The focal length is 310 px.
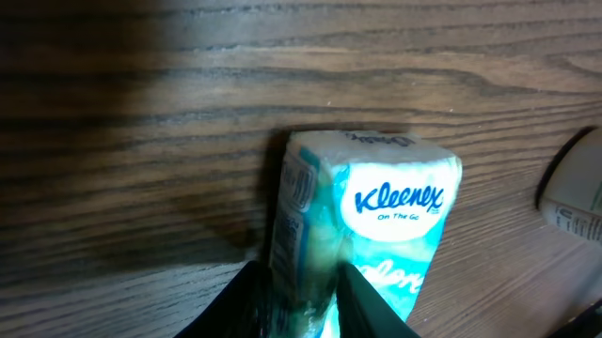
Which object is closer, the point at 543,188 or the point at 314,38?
the point at 314,38

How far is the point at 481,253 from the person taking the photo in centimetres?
19.0

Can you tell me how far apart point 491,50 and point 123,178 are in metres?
0.130

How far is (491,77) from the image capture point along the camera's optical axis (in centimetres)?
12.0

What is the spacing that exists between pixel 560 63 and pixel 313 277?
0.491 ft

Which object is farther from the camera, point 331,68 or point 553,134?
point 553,134

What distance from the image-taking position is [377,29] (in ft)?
0.287

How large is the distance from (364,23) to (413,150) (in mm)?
39

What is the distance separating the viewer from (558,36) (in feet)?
0.421

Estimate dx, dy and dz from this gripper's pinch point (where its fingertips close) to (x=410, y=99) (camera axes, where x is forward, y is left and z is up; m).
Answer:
(0.010, -0.038, 0.058)

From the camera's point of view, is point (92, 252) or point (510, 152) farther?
point (510, 152)

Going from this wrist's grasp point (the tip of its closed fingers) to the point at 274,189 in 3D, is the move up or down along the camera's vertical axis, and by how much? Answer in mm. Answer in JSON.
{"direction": "up", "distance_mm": 28}

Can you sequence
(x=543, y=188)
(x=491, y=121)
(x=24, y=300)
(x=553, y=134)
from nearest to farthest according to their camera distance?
1. (x=24, y=300)
2. (x=491, y=121)
3. (x=553, y=134)
4. (x=543, y=188)

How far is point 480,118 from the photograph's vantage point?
5.07 inches

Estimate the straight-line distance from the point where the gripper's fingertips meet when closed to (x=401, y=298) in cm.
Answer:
3.6

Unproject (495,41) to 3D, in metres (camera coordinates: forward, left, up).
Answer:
(0.112, -0.072, 0.048)

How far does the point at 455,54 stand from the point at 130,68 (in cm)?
10.1

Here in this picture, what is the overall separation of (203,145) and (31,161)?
35 mm

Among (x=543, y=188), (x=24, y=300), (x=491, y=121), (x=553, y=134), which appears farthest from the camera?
(x=543, y=188)

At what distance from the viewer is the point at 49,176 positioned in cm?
6.6

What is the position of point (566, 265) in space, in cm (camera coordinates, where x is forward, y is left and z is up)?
(29.6, -25.9, -9.4)

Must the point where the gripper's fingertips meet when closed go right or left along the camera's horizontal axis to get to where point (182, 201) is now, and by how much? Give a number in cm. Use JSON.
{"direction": "left", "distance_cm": 3.2}

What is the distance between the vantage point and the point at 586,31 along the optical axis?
0.136 m

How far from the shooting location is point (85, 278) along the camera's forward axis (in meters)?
0.080

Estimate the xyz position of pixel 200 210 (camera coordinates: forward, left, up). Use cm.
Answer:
(8.7, 2.9, -1.2)

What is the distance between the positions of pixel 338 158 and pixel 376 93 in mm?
35

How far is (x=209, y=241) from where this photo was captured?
0.093m
